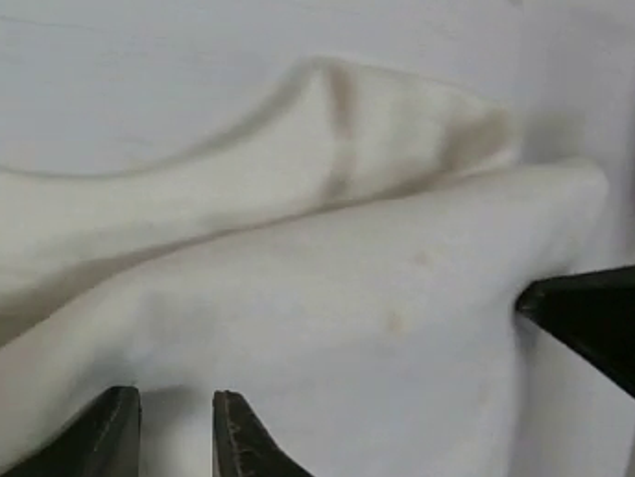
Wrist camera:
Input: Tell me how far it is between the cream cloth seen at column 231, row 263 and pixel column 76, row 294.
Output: It's about 4.2 cm.
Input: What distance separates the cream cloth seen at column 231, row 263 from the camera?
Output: About 18.3 cm.
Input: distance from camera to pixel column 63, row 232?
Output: Around 15.1 cm.
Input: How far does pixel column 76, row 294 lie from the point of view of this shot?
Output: Pixel column 76, row 294 sits about 15.5 cm away.
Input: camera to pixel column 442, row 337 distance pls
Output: Roughly 26.6 cm from the viewpoint.
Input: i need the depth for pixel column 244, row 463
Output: It's about 9.8 cm away.
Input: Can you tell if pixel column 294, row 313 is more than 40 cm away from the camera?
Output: no
